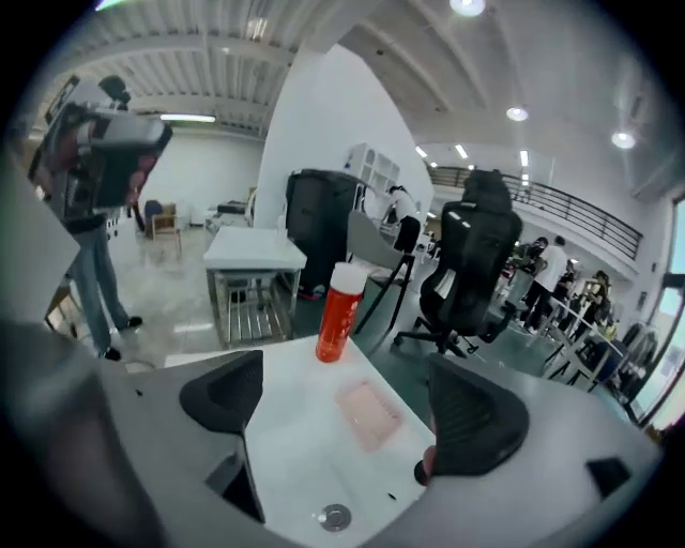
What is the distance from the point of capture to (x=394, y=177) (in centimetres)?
260.1

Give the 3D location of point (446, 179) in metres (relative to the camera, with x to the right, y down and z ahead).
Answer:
(3.826, -3.553, 4.938)

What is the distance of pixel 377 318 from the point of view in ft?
4.428

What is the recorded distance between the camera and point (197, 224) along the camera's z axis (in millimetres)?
3090

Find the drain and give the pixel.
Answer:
(334, 519)

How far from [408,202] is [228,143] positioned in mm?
4248

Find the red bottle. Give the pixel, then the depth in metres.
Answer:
(340,311), 0.261 metres

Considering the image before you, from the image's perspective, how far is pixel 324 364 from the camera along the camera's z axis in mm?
317

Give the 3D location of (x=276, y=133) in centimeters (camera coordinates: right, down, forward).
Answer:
(-56.9, -118.6, 104.3)

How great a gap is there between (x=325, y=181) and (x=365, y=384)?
3.846 ft

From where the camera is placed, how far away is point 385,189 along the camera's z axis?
8.588 ft

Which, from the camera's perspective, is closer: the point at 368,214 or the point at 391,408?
the point at 391,408

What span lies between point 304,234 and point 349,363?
1.054 metres

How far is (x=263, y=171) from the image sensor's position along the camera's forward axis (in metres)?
1.156

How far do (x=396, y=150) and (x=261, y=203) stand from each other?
8.977ft

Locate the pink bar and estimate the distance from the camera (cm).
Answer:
(369,416), 23.2 cm

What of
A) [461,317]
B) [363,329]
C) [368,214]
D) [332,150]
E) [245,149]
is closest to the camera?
[461,317]

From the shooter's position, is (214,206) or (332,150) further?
(214,206)

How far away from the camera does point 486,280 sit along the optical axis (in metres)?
0.612

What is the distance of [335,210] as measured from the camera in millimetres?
1127
